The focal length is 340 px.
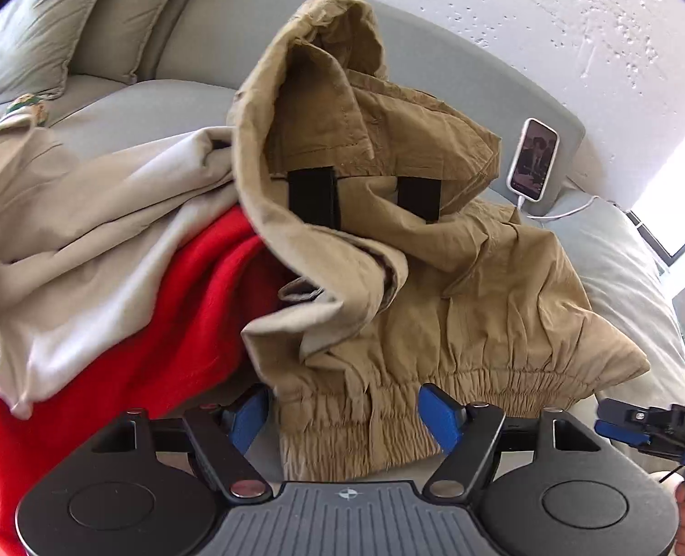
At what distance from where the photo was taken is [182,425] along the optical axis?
0.273 feet

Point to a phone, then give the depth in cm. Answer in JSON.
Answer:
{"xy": [534, 159], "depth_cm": 55.8}

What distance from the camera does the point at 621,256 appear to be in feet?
1.522

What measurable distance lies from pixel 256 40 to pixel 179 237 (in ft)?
1.970

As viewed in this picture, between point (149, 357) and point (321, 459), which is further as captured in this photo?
point (321, 459)

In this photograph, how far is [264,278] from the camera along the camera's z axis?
0.147m

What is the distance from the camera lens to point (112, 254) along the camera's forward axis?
0.420ft

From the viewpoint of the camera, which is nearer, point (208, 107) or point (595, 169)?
point (208, 107)

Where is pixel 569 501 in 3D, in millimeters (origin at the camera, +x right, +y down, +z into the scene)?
(44, 42, 44)

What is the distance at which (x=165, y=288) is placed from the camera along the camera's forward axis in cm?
12.2

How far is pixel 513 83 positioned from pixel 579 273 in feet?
1.254

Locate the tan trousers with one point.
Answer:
[391,280]

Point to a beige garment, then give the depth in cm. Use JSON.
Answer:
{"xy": [86, 244], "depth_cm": 12.1}

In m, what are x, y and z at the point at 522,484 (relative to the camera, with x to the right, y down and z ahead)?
(0.037, 0.041, 0.053)

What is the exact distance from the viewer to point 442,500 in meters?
0.053

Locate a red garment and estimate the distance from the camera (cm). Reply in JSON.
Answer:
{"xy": [173, 316], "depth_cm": 12.4}

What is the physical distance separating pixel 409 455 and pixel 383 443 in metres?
0.019

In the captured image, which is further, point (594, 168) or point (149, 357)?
point (594, 168)

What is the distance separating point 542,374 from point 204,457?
20.9 cm

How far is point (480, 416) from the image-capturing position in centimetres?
8.8

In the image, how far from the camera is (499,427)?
0.080 metres
